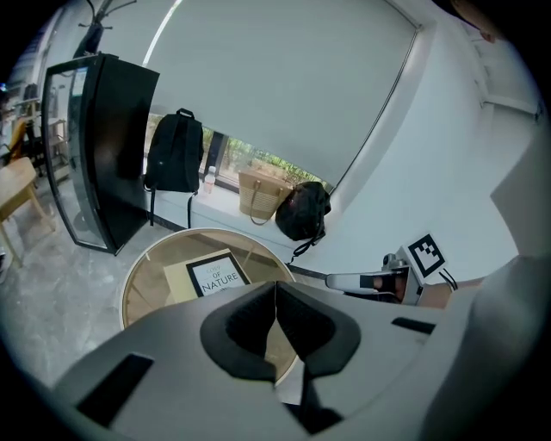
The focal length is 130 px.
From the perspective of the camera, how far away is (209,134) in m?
0.758

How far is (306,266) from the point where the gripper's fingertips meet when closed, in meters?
1.100

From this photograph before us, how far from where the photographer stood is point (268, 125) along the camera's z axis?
2.309ft

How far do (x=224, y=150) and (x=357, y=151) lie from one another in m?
0.989

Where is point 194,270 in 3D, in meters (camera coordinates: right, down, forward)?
(-0.238, 0.151, 0.333)

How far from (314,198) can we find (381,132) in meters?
0.688

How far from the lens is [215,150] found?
2.692ft

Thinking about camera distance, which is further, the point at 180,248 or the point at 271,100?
the point at 271,100

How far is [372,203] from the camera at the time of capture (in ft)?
2.422

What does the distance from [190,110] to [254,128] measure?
17.96 inches

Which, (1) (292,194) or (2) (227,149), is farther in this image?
(2) (227,149)

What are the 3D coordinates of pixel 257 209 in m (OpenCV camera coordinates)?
(-0.113, -0.061, 0.846)

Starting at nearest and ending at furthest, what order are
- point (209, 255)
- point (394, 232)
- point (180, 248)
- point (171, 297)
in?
point (171, 297)
point (209, 255)
point (180, 248)
point (394, 232)

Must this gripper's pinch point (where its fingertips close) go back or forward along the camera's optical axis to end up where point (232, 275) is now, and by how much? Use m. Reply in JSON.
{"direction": "forward", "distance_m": 0.272}

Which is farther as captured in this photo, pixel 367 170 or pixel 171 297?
pixel 367 170

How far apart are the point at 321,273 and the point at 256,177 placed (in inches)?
41.60

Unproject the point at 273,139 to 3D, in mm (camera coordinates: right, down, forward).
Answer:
(-11, -503, 753)

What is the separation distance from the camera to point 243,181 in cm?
77.1

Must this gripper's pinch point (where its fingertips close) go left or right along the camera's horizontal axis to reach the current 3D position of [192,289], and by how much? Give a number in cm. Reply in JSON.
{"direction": "left", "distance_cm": 23.3}

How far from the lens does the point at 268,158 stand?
110.3cm

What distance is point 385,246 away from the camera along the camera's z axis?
0.962 meters

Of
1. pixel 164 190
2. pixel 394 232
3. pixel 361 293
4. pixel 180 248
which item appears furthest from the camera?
pixel 394 232

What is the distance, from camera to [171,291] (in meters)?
0.274

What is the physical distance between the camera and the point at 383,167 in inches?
23.94

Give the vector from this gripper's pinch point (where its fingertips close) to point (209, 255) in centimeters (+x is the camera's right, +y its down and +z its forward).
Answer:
(-22.5, 6.8, 28.7)

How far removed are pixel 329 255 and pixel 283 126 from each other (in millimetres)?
1018

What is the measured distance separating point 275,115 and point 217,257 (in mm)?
826
